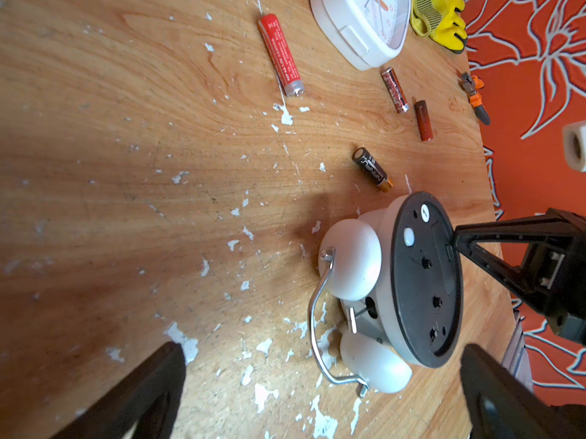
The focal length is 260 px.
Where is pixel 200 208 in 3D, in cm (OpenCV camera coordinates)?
(-4.6, -0.6, 14.4)

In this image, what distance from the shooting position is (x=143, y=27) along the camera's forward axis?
0.449ft

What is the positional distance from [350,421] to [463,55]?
64.9cm

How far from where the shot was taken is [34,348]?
10.6 centimetres

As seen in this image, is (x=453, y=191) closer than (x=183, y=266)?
No

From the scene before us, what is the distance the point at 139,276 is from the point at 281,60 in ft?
0.48

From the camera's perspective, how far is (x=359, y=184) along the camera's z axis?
22.9cm

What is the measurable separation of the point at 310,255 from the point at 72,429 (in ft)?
0.43

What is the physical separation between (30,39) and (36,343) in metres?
0.10

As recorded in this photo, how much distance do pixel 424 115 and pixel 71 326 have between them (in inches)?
14.20

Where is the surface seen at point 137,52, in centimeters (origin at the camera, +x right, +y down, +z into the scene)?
(-7.2, -7.5, 13.4)

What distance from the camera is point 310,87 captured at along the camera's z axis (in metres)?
0.20

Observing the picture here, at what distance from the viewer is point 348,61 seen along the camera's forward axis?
0.24 metres

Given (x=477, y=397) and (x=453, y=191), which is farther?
(x=453, y=191)

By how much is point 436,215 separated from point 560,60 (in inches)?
22.89

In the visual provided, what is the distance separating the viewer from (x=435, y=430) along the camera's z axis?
0.853ft

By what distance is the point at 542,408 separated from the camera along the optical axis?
6.0 cm

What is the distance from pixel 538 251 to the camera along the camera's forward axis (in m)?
0.19

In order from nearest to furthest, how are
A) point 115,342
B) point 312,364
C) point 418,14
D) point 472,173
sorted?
point 115,342 < point 312,364 < point 418,14 < point 472,173

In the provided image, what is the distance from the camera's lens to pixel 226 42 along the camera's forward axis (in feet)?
0.54

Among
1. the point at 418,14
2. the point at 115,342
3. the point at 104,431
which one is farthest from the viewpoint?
the point at 418,14

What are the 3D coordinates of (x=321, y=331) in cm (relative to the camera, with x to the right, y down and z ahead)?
(2.1, 7.2, 18.4)

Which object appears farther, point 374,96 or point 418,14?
point 418,14
